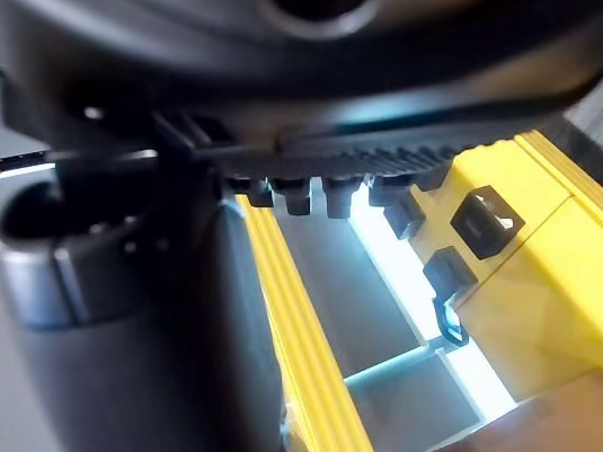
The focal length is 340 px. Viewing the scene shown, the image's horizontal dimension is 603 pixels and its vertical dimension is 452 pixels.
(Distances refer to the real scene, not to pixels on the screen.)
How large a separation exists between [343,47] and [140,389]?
0.056m

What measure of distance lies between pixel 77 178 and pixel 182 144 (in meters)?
0.017

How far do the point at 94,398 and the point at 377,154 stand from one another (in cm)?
6.1

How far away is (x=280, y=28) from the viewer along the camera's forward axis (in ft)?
0.152

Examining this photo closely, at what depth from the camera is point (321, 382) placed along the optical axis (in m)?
0.318

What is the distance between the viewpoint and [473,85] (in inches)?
2.08

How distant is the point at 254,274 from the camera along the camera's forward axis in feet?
0.213

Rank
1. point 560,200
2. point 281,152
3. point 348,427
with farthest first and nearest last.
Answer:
point 560,200 → point 348,427 → point 281,152

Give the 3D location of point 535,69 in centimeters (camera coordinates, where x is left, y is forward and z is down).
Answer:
(-3.4, 5.2, -2.3)

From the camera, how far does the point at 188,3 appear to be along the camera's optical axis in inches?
1.74

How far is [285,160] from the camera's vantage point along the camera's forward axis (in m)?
0.064

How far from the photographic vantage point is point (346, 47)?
4.9 centimetres

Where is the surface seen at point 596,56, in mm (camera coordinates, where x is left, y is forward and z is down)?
(-44, 53, -25)

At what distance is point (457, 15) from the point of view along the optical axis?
47 millimetres

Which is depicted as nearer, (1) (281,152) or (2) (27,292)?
(2) (27,292)

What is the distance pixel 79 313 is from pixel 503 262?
2.689 feet

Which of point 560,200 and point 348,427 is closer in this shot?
point 348,427

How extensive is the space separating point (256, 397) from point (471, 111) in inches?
2.40

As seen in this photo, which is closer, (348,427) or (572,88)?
(572,88)

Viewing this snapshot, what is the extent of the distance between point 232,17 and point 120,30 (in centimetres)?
1.5

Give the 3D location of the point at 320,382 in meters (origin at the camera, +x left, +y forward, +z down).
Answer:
(-0.019, 0.318, 0.151)

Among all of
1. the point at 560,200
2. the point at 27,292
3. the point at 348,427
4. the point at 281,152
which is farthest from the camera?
the point at 560,200

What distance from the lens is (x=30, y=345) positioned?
0.141 ft
